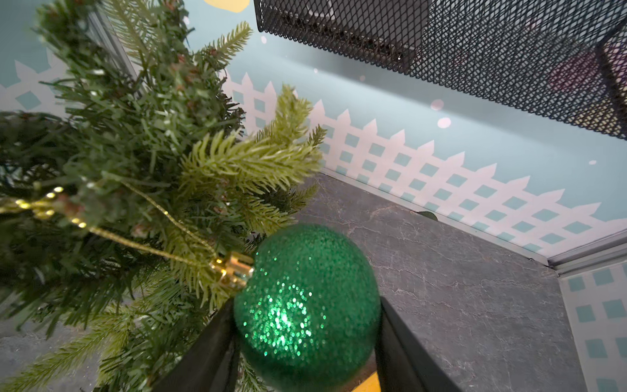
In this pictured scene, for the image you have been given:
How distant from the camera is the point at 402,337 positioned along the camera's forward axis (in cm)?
7.2

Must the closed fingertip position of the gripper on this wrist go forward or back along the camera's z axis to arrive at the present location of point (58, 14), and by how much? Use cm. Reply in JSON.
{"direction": "back", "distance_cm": 2.3}

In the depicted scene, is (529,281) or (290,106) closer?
(290,106)

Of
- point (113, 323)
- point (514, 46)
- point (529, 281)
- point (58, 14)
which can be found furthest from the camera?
point (529, 281)

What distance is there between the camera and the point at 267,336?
0.075 meters

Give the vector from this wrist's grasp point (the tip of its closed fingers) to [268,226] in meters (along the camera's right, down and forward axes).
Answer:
(-0.026, -0.030, 0.041)

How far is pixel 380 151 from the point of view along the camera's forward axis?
507 mm

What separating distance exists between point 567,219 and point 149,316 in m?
0.712

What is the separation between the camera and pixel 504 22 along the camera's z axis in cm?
16.3

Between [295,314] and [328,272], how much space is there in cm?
1.7

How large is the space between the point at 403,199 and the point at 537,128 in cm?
27.8

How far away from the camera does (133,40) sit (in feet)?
0.502

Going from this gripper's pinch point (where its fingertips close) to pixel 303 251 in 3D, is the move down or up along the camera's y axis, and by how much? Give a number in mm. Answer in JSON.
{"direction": "up", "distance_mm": 29}

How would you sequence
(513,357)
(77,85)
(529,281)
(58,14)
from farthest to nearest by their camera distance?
1. (529,281)
2. (513,357)
3. (77,85)
4. (58,14)

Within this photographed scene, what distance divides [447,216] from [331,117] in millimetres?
380

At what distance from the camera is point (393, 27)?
0.196 meters

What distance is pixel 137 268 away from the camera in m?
0.146

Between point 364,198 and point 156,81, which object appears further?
point 364,198

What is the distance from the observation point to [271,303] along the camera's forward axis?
3.04 inches

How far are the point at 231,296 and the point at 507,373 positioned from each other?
529mm

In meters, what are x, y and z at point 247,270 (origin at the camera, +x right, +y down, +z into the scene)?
(-0.023, 0.028, 0.082)

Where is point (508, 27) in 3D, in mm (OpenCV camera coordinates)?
(151, -114, 164)

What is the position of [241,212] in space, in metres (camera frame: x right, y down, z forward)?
(-0.041, 0.013, 0.134)

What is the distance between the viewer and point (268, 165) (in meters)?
0.100

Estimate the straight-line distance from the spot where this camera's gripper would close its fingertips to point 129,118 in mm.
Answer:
123

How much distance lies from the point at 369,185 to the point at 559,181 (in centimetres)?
35.3

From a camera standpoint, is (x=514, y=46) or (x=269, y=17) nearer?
(x=514, y=46)
